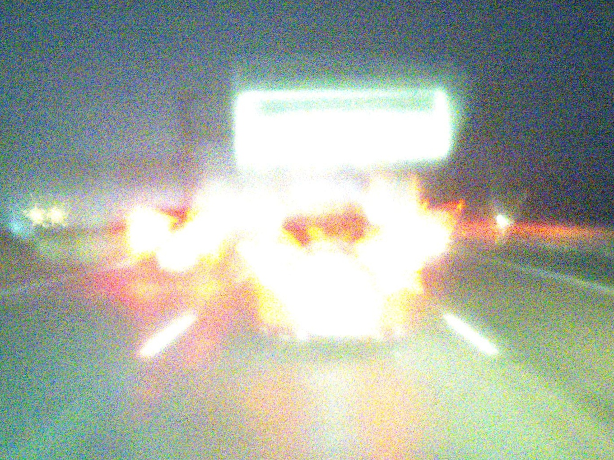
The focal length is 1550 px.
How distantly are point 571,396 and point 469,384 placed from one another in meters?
0.85

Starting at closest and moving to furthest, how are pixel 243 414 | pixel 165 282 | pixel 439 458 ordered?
1. pixel 439 458
2. pixel 243 414
3. pixel 165 282

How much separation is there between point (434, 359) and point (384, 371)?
49 cm

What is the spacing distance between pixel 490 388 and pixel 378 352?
81.8 inches

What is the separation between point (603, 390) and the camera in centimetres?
1321

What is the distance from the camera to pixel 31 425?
10.9m

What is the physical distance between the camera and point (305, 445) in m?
10.2

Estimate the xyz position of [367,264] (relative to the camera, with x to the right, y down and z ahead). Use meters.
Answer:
(0.59, 0.33, 15.02)

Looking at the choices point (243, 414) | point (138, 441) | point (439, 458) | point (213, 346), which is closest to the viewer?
point (439, 458)

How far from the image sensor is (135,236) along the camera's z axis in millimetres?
32862

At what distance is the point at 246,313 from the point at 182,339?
12.3 feet

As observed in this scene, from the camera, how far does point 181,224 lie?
108ft

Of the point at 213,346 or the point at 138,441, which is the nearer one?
the point at 138,441

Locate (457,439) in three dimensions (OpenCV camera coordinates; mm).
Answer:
(1009, 1395, 10395)

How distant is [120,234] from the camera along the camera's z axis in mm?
32706

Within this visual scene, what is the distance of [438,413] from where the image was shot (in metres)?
11.9

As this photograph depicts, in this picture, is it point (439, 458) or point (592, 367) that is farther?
point (592, 367)

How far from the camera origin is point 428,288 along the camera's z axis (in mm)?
15067

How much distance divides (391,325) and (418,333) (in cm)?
27

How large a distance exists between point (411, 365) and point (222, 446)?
4.61 metres

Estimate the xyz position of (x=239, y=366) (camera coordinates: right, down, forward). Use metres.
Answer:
(-0.65, 1.32, 15.04)

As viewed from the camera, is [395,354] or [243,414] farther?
[395,354]

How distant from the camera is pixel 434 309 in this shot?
49.3 ft
